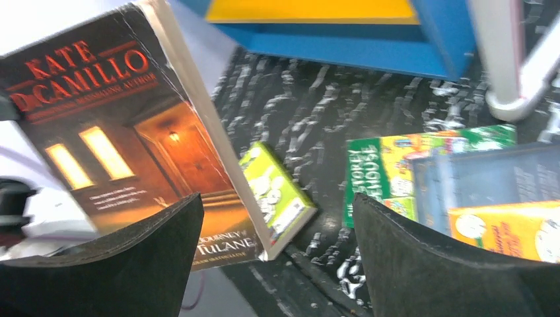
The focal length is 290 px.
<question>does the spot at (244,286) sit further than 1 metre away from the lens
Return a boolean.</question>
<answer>false</answer>
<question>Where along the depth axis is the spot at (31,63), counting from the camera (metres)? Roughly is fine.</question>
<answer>I'd estimate 0.16 metres.</answer>
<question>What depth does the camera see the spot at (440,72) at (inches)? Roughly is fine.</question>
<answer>The spot at (440,72) sits about 15 inches away.</answer>
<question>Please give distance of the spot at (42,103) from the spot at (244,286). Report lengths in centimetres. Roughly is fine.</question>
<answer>About 47 centimetres, straight-line.</answer>
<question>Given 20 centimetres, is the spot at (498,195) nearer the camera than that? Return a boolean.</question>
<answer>false</answer>
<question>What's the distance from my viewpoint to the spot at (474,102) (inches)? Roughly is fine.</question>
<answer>Close to 14 inches.</answer>
